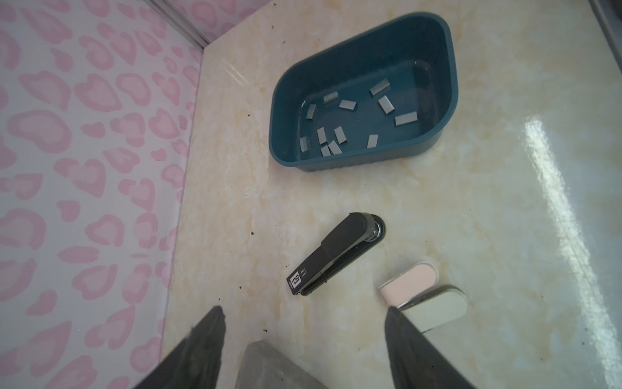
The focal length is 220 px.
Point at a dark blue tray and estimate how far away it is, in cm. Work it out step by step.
Location: (405, 52)
Edges: (271, 107), (456, 77)
Apparent span = sqrt((456 - 271)^2 + (107 - 77)^2) = 187 px
Actual span ≈ 24.9 cm
Distance = focal length * actual span / apparent span = 220 * 24.9 / 187 = 29.3 cm
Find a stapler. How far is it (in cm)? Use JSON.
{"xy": [357, 234], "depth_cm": 24.7}
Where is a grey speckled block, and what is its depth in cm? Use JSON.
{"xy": [266, 370], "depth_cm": 29.0}
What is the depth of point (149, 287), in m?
0.49
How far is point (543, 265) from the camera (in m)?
0.21
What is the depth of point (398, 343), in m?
0.08
